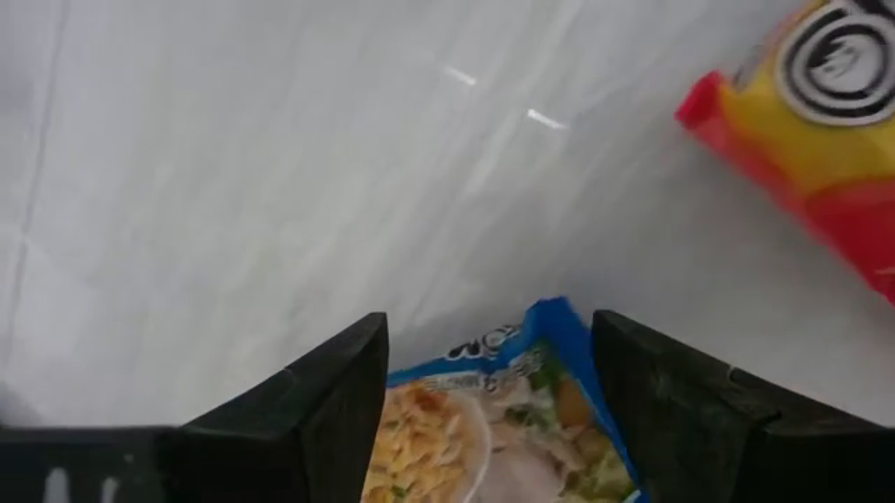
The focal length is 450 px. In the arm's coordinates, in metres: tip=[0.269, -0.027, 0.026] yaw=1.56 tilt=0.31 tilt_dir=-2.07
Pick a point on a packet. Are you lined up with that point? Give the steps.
Packet: at (544, 329)
Where the gripper would land: (514, 293)
Gap right in the image ≈ 0.011 m
Gap up in the image ≈ -0.004 m
Image right, in the arm's axes = (cos(yaw), sin(yaw)) = (cos(1.56), sin(1.56)) = (0.011, 1.000)
Image up, in the arm's axes = (-sin(yaw), cos(yaw)) = (-1.000, 0.011)
Move = gap right × image right + gap up × image up = 0.011 × (0.011, 1.000) + (-0.004) × (-1.000, 0.011) = (0.004, 0.011) m
Goal = tip + move = (0.269, -0.027) + (0.004, 0.011) = (0.273, -0.016) m
Length of the move = √(0.004² + 0.011²) = 0.012 m
Lined up (within 0.02 m)? 0.012 < 0.02, so yes
